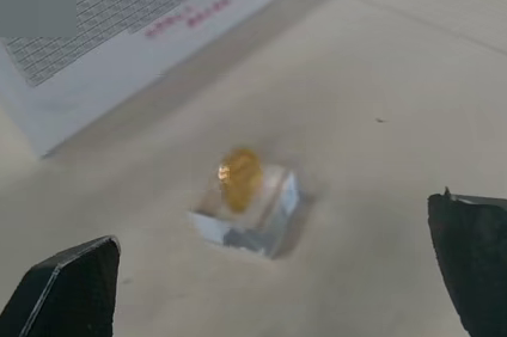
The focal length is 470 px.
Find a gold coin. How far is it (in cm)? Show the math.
Position in the image: (242, 173)
Edge pixels: (234, 149), (248, 205)
Apparent size = sqrt((248 - 234)^2 + (205 - 149)^2) = 58 px
Physical size: about 2.1 cm
Depth = focal length * physical size / apparent size = 470 * 2.1 / 58 = 17.0 cm
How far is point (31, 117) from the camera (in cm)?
21.2
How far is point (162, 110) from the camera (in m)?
0.241
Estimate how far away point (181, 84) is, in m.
0.250
